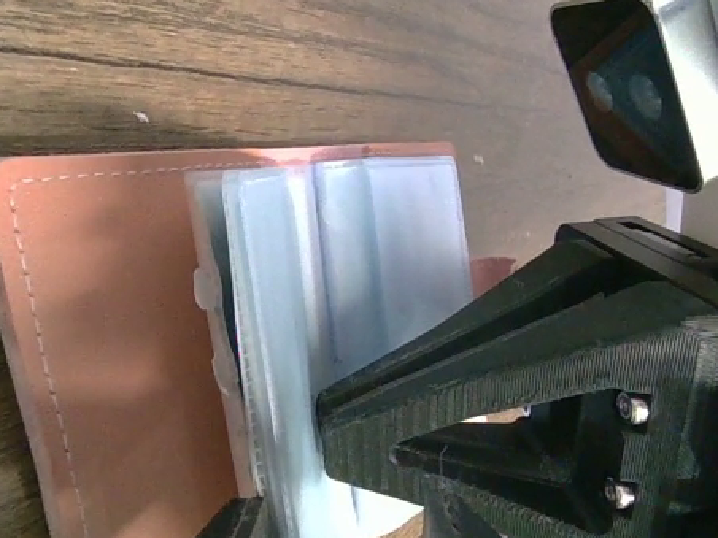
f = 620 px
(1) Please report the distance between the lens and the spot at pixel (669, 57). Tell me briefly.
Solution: About 4.5in from the camera.
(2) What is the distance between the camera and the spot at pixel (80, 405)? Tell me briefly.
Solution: 3.8in, roughly.
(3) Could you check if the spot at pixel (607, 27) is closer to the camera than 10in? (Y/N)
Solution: Y
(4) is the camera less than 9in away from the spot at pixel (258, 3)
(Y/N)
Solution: Y
